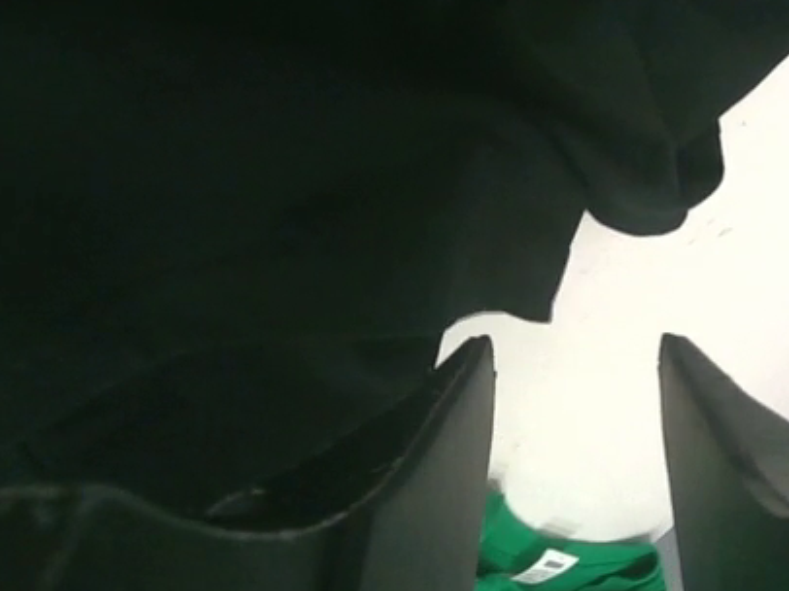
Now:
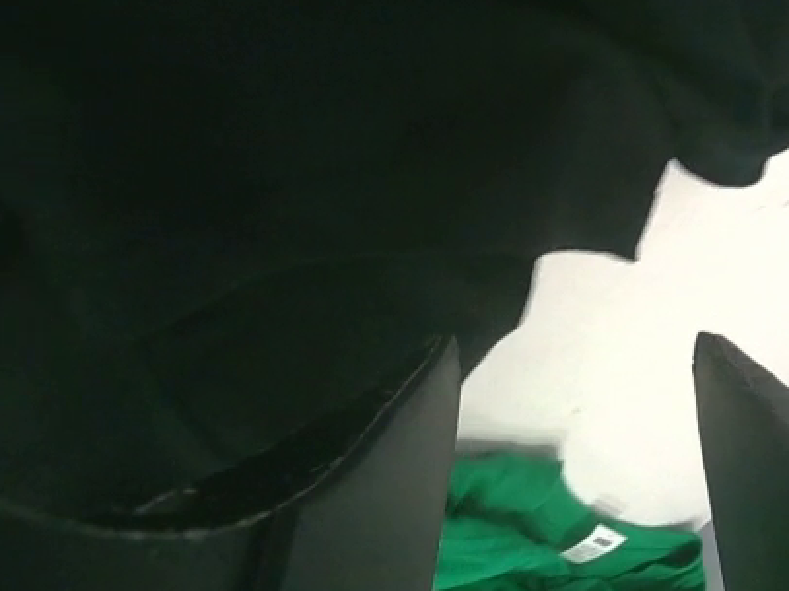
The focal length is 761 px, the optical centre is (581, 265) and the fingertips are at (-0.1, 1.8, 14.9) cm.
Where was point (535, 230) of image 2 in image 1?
[432, 300]
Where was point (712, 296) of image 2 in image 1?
[646, 326]
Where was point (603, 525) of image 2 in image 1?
[553, 549]
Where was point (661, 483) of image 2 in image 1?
[614, 500]
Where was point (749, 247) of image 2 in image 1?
[682, 280]
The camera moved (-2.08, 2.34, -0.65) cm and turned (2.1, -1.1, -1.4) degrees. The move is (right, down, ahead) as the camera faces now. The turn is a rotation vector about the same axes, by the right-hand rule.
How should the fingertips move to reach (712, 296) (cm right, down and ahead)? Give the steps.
Same point in image 1: (646, 326)
Lens distortion: small
Corrected for the turn = (646, 326) rotated by (-2.1, 1.1, 1.4) degrees = (659, 356)
Parallax in y = 356 − 296 = 60 px
Pixels from centre = 356 − 265 = 91 px
Depth = (focal length × move down − pixels from centre × move ahead) / parallax = (761 × 2.34 − 91 × (-0.65)) / 60 = (1780.74 − (-59.15)) / 60 = 1839.89 / 60 = 30.7 cm
Right of the camera = (x − centre x) × depth / focal length = (712 − 581) × 30.7 / 761 = 5.3 cm
Down from the camera = (y − centre y) × depth / focal length = (296 − 265) × 30.7 / 761 = 1.3 cm
Offset = (right, down, depth) − fingertips = (5.3, 1.3, 30.7) − (-0.1, 1.8, 14.9) = (5.4, -0.5, 15.8) cm
Is that point where the fingertips would close? no
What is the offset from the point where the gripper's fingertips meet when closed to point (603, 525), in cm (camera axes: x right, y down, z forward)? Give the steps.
Same point in image 1: (553, 549)
Lens distortion: small
Corrected for the turn = (553, 549) rotated by (-2.1, 1.1, 1.4) degrees = (560, 580)
Parallax in y = 580 − 525 = 55 px
Pixels from centre = 580 − 265 = 315 px
Depth = (focal length × move down − pixels from centre × move ahead) / parallax = (761 × 2.34 − 315 × (-0.65)) / 55 = (1780.74 − (-204.75)) / 55 = 1985.49 / 55 = 36.1 cm
Right of the camera = (x − centre x) × depth / focal length = (603 − 581) × 36.1 / 761 = 1.0 cm
Down from the camera = (y − centre y) × depth / focal length = (525 − 265) × 36.1 / 761 = 12.3 cm
Offset = (right, down, depth) − fingertips = (1.0, 12.3, 36.1) − (-0.1, 1.8, 14.9) = (1.1, 10.5, 21.2) cm
Is that point where the fingertips would close? no
